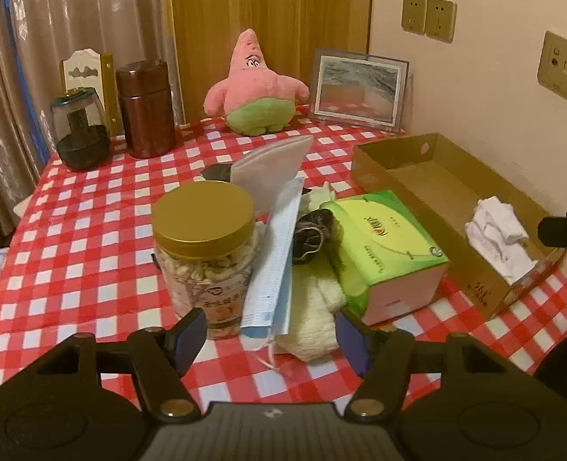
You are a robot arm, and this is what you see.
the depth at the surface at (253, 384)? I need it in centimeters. 29.0 cm
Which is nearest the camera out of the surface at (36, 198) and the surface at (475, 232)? the surface at (475, 232)
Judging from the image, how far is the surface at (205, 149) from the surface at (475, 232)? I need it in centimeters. 52.3 cm
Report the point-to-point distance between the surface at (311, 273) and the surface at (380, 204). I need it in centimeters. 11.5 cm
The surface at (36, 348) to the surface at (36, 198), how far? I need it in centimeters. 36.8 cm
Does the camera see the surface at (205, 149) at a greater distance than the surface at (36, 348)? yes
